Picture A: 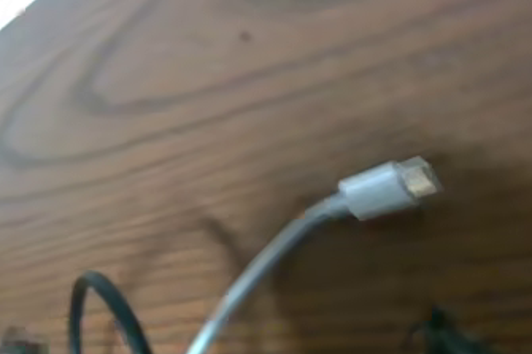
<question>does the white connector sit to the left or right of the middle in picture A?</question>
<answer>right</answer>
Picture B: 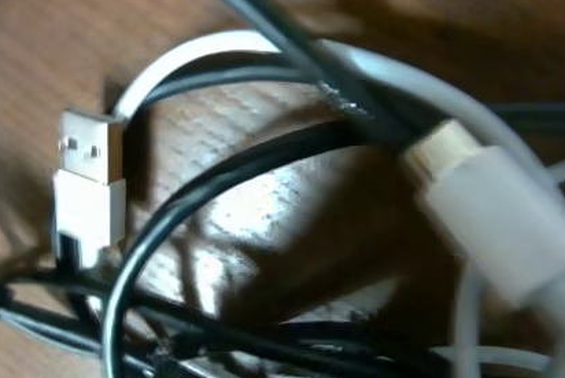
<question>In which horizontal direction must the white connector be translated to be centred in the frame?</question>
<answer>right</answer>
